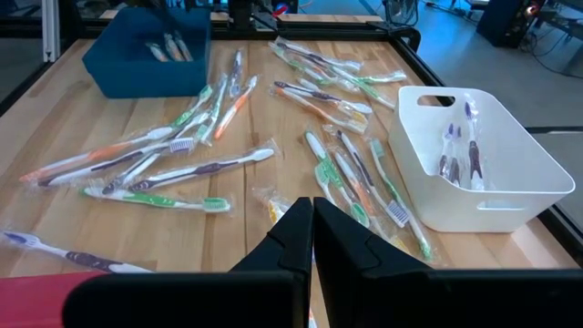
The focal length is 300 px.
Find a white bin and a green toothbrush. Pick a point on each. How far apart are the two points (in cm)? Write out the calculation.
White bin: pixel (531, 181), depth: about 32.6 cm
Green toothbrush: pixel (213, 204), depth: about 33.5 cm
Gap across the image: about 35.6 cm
Depth gap = 33.5 - 32.6 = 0.9 cm
Straight-line distance = sqrt(gap across the image^2 + depth gap^2) = sqrt(35.6^2 + 0.9^2) = 35.6 cm
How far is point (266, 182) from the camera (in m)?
0.376
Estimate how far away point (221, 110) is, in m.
0.476
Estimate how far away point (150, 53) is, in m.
0.620
